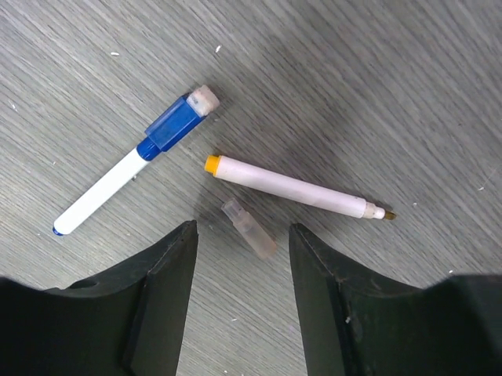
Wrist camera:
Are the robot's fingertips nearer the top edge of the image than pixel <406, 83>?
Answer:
No.
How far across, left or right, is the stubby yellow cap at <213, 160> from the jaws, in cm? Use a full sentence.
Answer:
Seen from the wrist camera, the stubby yellow cap at <213, 160> is offset from the fingertips by 1.2 cm left.
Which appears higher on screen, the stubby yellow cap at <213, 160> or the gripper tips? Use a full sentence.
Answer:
The stubby yellow cap at <213, 160> is higher in the picture.
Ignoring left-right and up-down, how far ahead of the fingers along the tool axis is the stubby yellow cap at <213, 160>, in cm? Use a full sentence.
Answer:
Projected onto the approach axis, the distance from the fingertips to the stubby yellow cap at <213, 160> comes to 1.3 cm.
